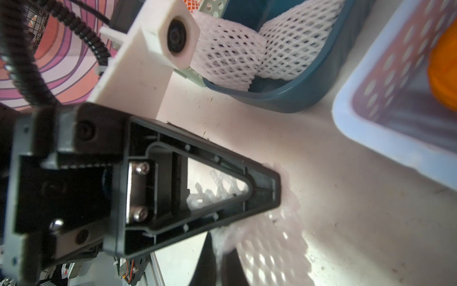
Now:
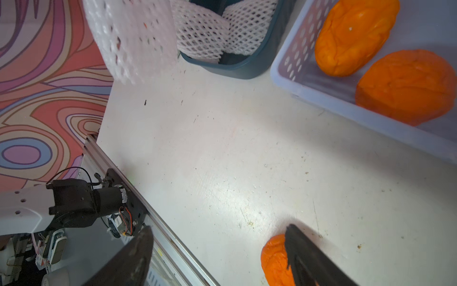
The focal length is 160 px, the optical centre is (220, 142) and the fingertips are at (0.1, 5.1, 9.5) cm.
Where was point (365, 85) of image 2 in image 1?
out of view
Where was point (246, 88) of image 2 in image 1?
[287, 124]
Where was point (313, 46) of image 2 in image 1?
[423, 61]
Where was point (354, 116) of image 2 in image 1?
out of view
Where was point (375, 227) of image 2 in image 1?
out of view
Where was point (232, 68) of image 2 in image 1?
[263, 96]
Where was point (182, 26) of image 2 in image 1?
[201, 45]
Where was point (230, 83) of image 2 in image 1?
[265, 116]
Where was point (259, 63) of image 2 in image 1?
[308, 91]
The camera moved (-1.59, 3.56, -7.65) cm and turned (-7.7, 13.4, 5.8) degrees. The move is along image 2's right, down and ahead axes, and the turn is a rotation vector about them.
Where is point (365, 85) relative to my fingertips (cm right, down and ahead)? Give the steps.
Same point in image 1: out of view, so can't triangulate
Estimated depth ~ 15.3 cm
Right of the camera ~ 13.9 cm
Down from the camera ~ -5.1 cm
From the fingertips = (right, down, depth) - fingertips = (13.9, -5.1, 15.3) - (0.1, 5.1, 9.5) = (13.8, -10.2, 5.8) cm
Would closing now pinch that exact spot? no
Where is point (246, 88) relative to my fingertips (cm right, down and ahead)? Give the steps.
Same point in image 1: (287, 124)
Lens distortion: small, but non-square pixels can throw off triangulation
Estimated depth ~ 27.7 cm
Right of the camera ~ 4.5 cm
Down from the camera ~ -8.8 cm
From the fingertips = (right, down, depth) - fingertips = (4.5, -8.8, 27.7) - (0.1, 5.1, 9.5) = (4.4, -13.9, 18.2) cm
Would closing now pinch that exact spot? no
